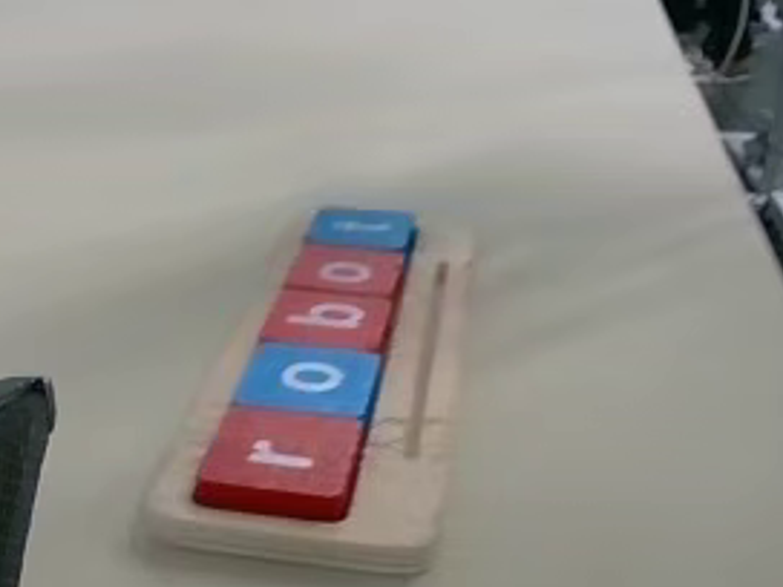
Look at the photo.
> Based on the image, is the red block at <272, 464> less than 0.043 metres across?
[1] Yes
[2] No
1
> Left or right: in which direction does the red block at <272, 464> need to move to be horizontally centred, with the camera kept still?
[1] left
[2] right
2
